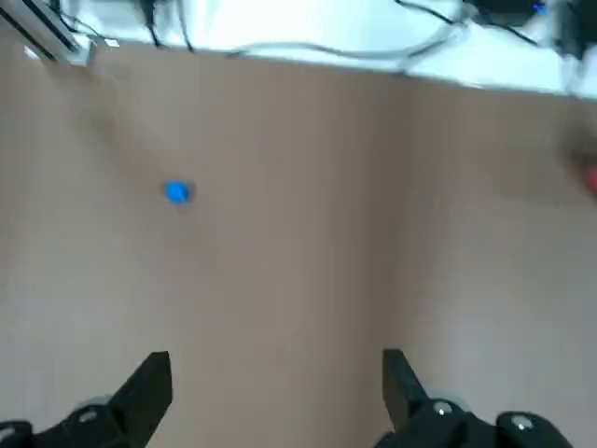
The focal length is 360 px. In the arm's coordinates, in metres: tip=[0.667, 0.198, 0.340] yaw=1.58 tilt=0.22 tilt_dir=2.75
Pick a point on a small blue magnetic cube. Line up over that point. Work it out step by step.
Small blue magnetic cube: at (177, 190)
Where the gripper would land: (272, 288)
Gap right in the picture ≈ -0.123 m
Gap up in the picture ≈ 0.129 m
Picture right, in the arm's axes = (cos(yaw), sin(yaw)) = (cos(1.58), sin(1.58)) = (-0.009, 1.000)
Picture up, in the arm's axes = (-sin(yaw), cos(yaw)) = (-1.000, -0.009)
Move = gap right × picture right + gap up × picture up = -0.123 × (-0.009, 1.000) + 0.129 × (-1.000, -0.009) = (-0.128, -0.124) m
Goal = tip + move = (0.667, 0.198) + (-0.128, -0.124) = (0.539, 0.074) m
Length of the move = √((-0.128)² + (-0.124)²) = 0.178 m
Already lined up (within 0.02 m)? 0.178 ≥ 0.02, so no
